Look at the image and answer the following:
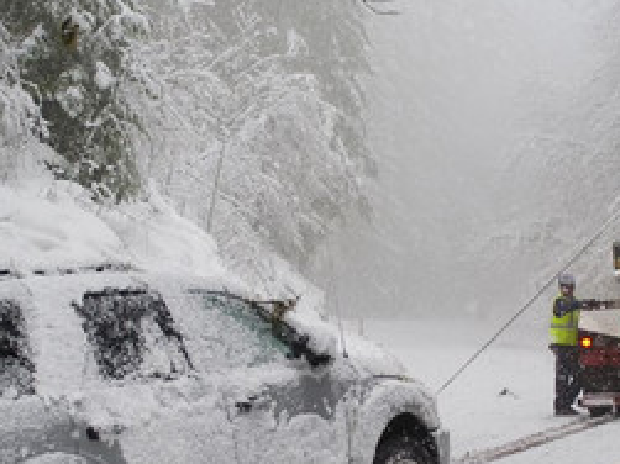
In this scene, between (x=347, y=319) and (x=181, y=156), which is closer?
(x=181, y=156)

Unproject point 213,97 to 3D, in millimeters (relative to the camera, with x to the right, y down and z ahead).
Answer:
(-2259, -3127, 26753)

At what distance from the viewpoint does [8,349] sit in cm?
488

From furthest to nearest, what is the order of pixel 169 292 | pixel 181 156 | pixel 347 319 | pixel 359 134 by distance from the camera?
pixel 347 319 → pixel 359 134 → pixel 181 156 → pixel 169 292

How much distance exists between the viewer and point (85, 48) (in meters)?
16.8

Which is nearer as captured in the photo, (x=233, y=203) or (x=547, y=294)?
(x=233, y=203)

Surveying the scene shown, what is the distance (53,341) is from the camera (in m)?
5.07

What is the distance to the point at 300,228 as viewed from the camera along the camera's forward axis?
110 feet

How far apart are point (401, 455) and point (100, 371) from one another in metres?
2.39

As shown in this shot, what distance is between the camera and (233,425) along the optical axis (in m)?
5.70

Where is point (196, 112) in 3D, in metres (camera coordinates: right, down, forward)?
(-2.48, -2.59, 24.86)

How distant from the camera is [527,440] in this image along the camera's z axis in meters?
12.3

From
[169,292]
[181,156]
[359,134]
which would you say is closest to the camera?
[169,292]

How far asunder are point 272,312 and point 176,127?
1670cm

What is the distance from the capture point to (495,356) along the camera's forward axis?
29.9 m

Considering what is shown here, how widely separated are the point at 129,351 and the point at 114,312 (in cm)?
21

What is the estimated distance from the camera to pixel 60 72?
1688 centimetres

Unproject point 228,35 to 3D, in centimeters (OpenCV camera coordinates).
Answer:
(-253, -603, 3542)

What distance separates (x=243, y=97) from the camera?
1152 inches

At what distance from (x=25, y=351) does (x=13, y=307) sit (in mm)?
217

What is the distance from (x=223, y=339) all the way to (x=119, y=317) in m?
0.71

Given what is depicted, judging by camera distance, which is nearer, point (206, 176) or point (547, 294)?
point (206, 176)

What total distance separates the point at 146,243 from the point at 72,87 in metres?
2.57
